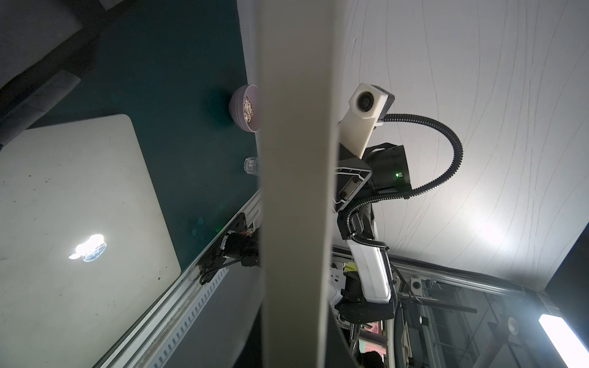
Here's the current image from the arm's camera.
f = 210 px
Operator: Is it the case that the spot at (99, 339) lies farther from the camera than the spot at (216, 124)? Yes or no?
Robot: No.
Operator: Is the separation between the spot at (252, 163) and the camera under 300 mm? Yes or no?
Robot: No.
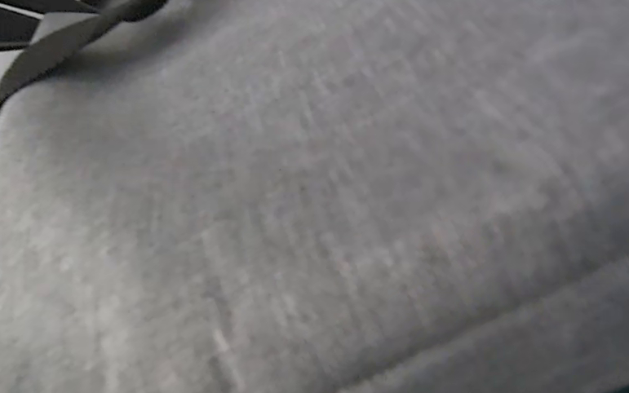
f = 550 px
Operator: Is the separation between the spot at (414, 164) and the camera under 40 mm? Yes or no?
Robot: No.
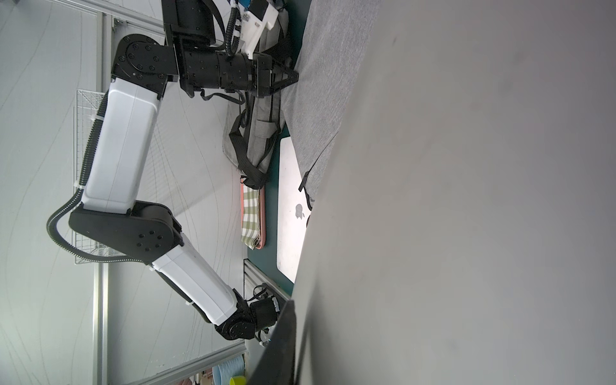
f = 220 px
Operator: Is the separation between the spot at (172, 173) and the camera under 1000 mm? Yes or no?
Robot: Yes.
